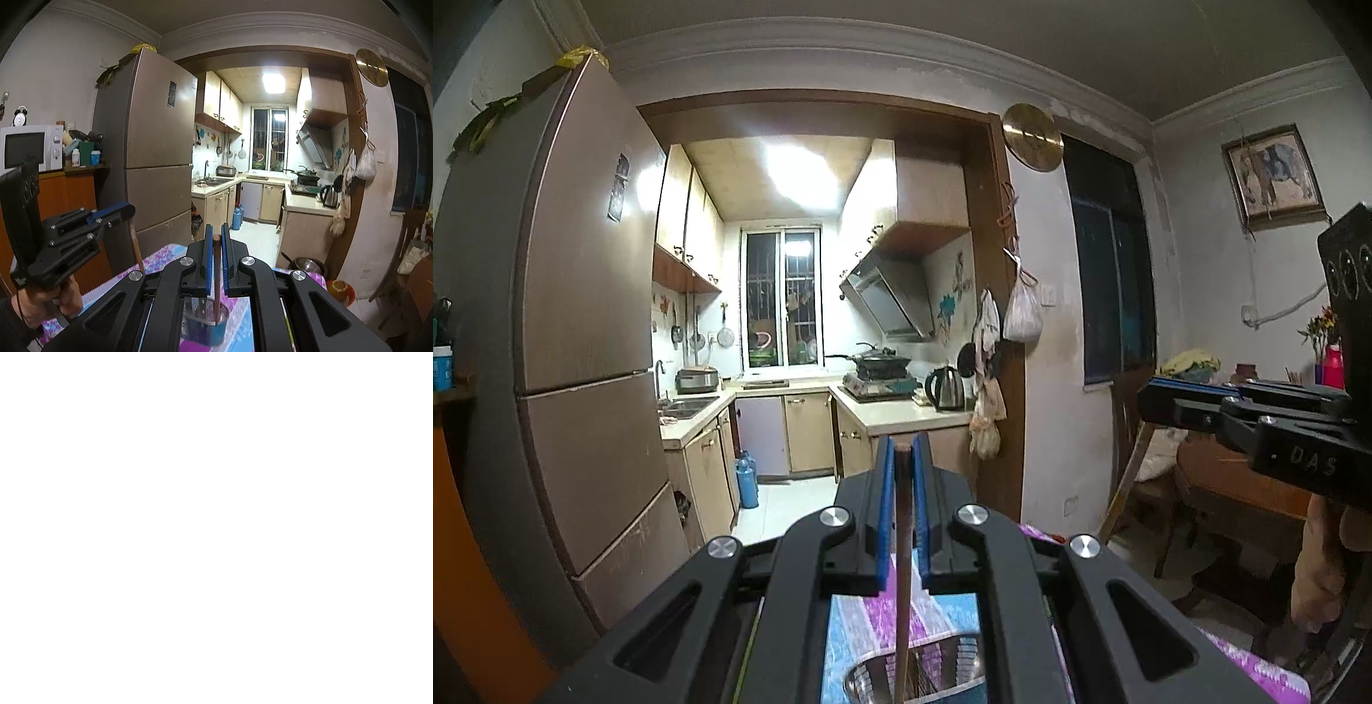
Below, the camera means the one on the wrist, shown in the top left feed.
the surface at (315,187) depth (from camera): 1.74 m
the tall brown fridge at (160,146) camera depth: 0.92 m
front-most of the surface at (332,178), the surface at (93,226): the surface at (93,226)
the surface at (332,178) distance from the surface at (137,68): 2.05 m
